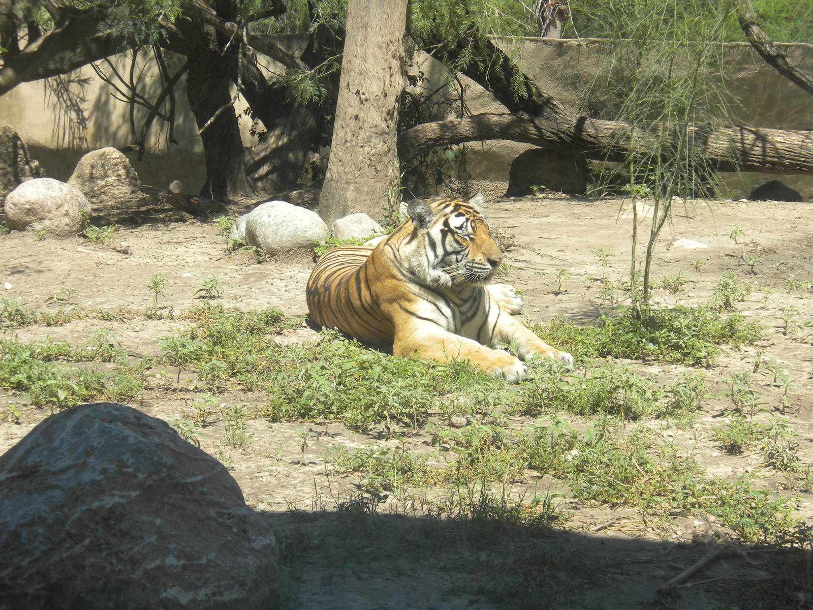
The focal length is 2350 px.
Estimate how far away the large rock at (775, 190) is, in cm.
1471.5
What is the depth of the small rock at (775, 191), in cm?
1471.5
